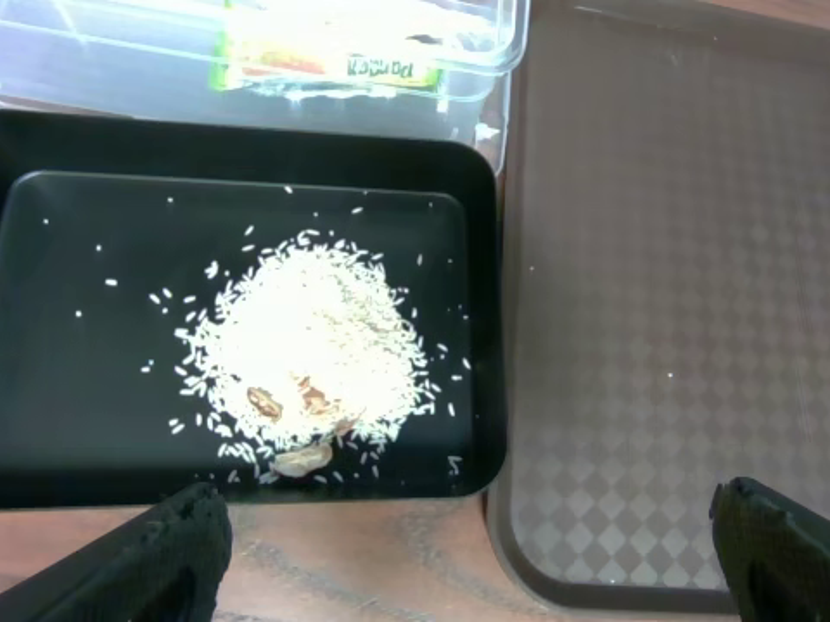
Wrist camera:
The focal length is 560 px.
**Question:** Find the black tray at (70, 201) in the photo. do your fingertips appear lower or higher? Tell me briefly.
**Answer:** In the photo, the fingertips appear lower than the black tray at (70, 201).

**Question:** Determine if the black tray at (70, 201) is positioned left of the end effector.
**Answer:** yes

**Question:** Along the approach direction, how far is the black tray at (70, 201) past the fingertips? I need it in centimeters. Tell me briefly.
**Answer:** Approx. 22.5 centimetres.

